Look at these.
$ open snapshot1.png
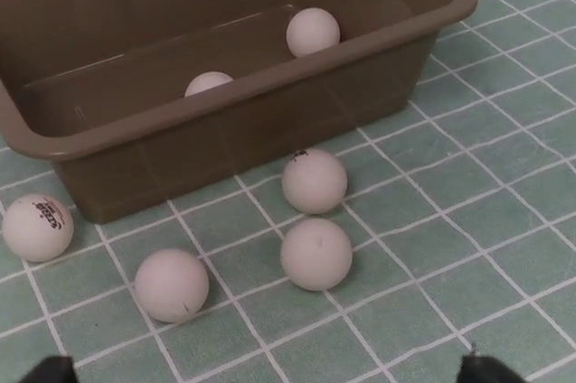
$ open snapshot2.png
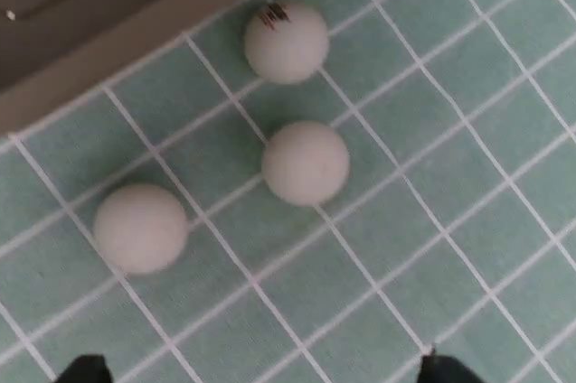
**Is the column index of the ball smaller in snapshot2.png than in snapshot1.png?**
yes

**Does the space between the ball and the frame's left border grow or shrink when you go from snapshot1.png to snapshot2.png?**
shrink

